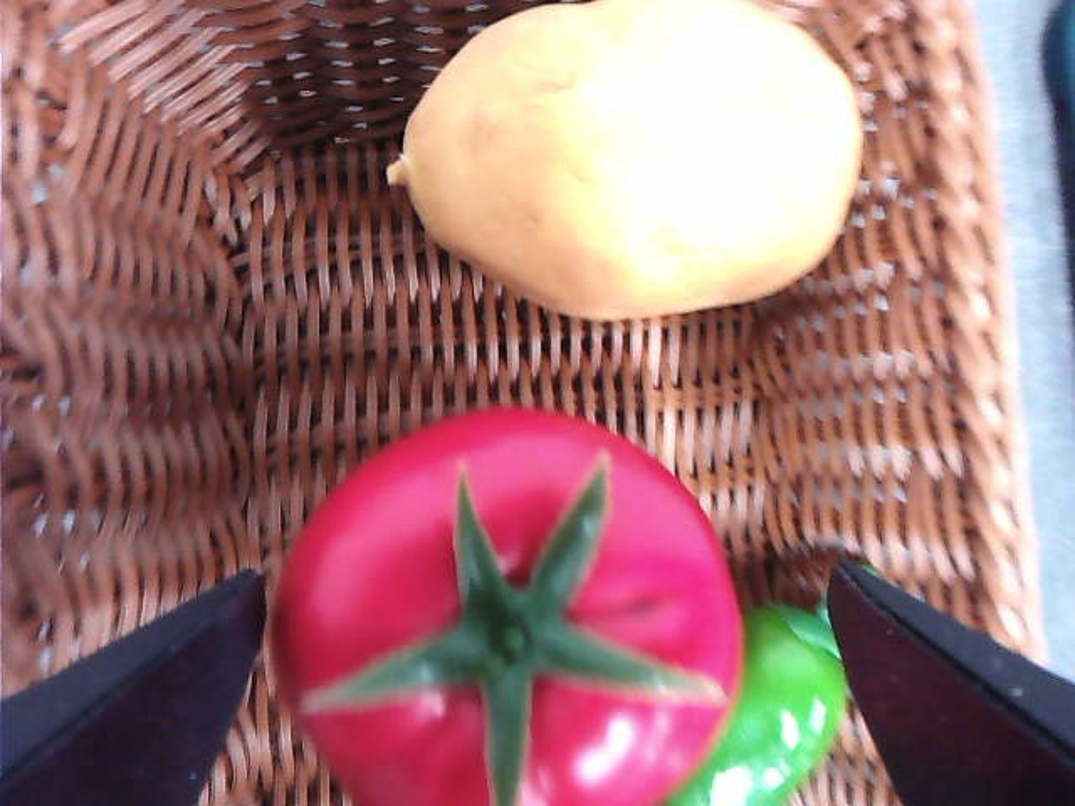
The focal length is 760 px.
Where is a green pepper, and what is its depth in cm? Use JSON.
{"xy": [773, 712], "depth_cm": 16.4}
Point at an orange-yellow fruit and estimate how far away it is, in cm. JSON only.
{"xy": [647, 151], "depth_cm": 13.5}
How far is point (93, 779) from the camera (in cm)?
8.3
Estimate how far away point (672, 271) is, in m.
0.147
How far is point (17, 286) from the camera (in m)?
0.134
